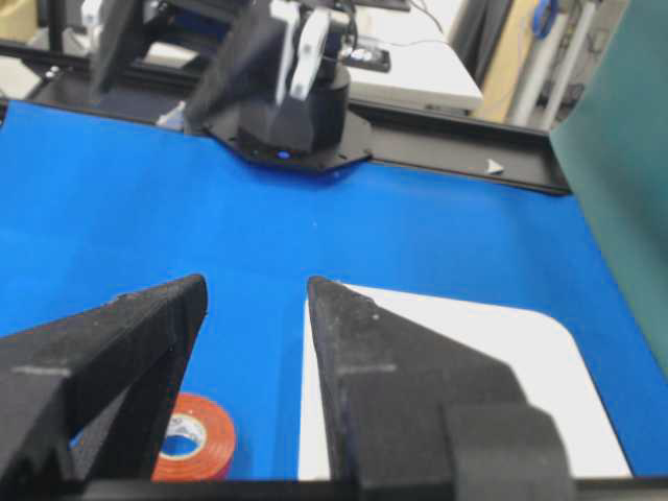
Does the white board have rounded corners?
Yes, it does.

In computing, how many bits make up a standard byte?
Eight bits

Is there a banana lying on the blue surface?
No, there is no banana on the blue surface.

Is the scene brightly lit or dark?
Brightly lit

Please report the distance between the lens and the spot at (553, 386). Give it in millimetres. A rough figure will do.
547

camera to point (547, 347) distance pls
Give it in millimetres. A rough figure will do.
567

